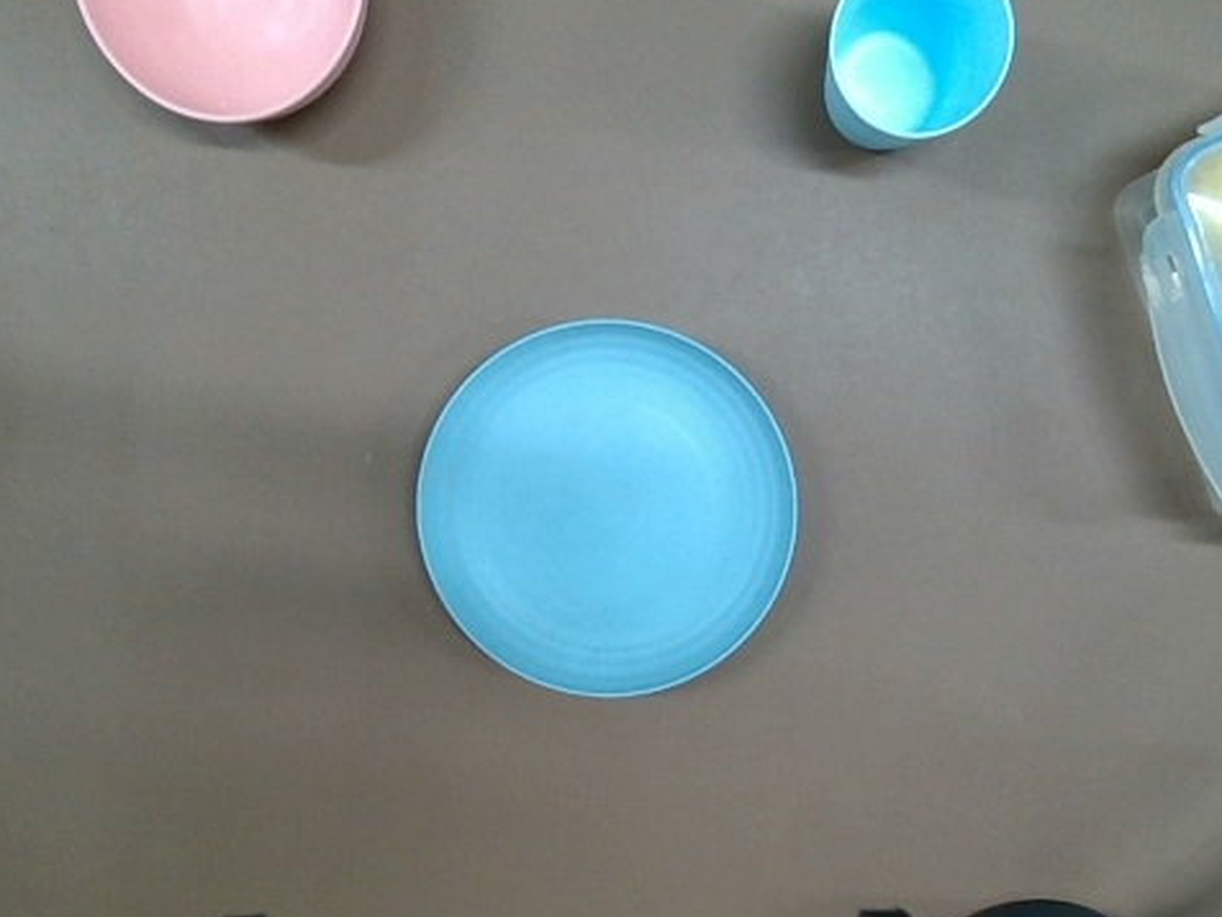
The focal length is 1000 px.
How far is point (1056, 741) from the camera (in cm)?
56.0
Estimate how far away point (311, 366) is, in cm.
53.0
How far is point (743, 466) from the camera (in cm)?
52.6
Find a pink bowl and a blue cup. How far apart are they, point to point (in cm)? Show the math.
Pink bowl: at (219, 21), depth ≈ 48.3 cm
Blue cup: at (915, 42), depth ≈ 47.9 cm
Difference across the image ≈ 34.0 cm
Depth difference = 48.3 - 47.9 = 0.4 cm
Total distance = √(difference across the image² + depth difference²) = √(34.0² + 0.4²) = 34.0 cm
